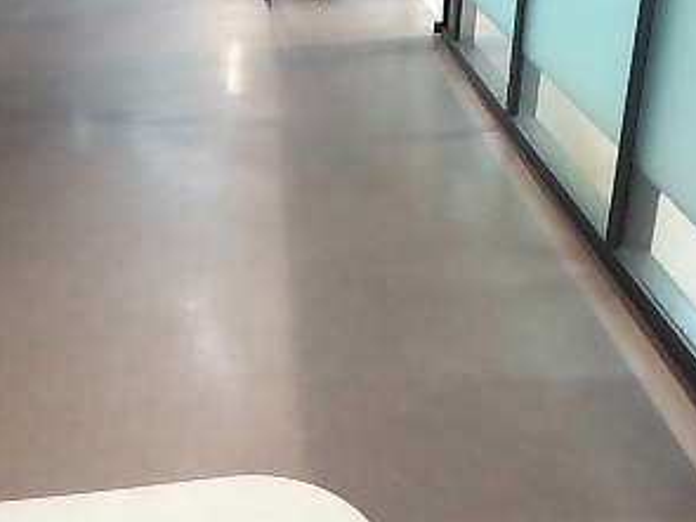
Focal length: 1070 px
Given point (93, 149) and point (605, 15), the farther one from the lens is point (93, 149).
Of point (378, 93) and point (336, 475), the more distant from the viewpoint is point (378, 93).
Of point (376, 504) and point (371, 131), nearest the camera position is point (376, 504).
The real-world distance between point (376, 504) and point (378, 93) is approximately 2.27 m.
Point (371, 131) lies at a distance from point (307, 468) of about 1.78 m.
Point (336, 475) lies at a distance from point (605, 15) of about 1.25 m.
